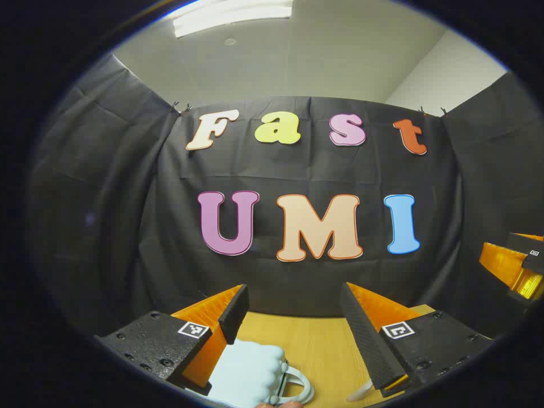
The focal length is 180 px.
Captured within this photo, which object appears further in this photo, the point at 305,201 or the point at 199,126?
the point at 199,126

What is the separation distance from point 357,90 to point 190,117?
7.409ft

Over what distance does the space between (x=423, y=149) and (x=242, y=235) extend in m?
1.01

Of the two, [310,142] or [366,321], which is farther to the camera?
[310,142]

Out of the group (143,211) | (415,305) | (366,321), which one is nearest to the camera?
(366,321)

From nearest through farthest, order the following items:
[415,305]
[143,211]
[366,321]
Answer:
[366,321] < [415,305] < [143,211]

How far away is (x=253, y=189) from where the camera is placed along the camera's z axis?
0.75 m

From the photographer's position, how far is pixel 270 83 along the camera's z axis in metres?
1.86

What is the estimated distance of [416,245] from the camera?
57.6 centimetres

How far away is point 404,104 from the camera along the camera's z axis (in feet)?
4.85

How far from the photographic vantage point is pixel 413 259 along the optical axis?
1.848ft

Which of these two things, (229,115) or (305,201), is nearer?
(305,201)

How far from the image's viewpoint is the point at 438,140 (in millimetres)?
637

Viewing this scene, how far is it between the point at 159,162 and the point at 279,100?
0.78m

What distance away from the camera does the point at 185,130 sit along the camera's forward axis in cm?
92.1

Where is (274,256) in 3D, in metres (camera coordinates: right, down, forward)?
(0.006, 0.231, 0.679)

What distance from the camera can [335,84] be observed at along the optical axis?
1.83 m

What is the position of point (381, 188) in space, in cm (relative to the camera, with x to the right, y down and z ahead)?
(45.3, -7.5, 65.8)

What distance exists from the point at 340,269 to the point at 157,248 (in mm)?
890

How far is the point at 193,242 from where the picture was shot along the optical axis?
76.3cm

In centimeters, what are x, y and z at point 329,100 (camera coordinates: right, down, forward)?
(29.4, -65.5, 81.5)

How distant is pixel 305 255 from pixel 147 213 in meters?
0.84

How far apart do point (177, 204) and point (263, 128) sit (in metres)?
0.59
